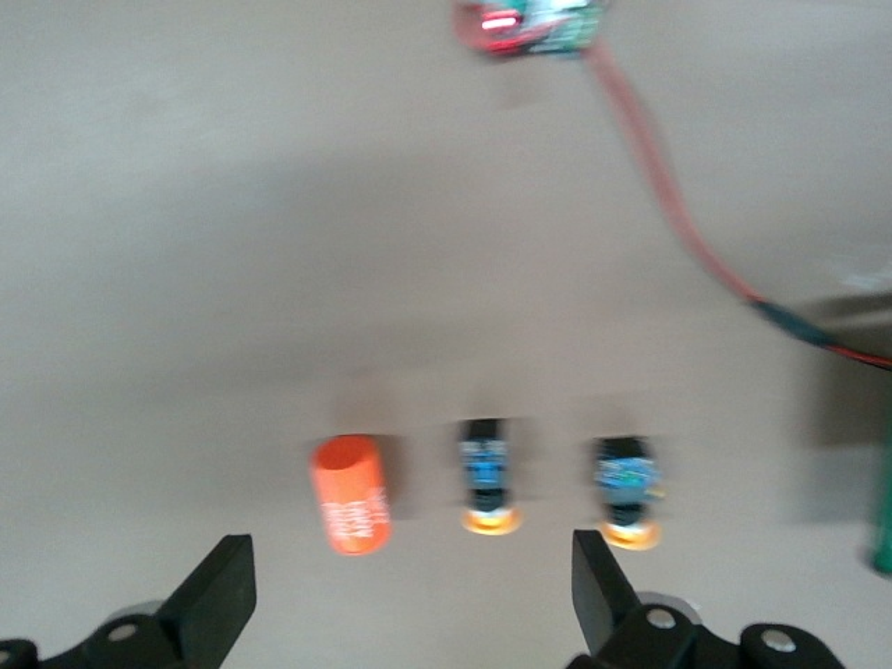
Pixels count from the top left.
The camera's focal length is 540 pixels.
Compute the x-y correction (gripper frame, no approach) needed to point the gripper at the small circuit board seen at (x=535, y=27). Right by 6 centimeters, up by 22 centimeters.
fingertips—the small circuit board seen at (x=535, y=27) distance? 26 centimeters.
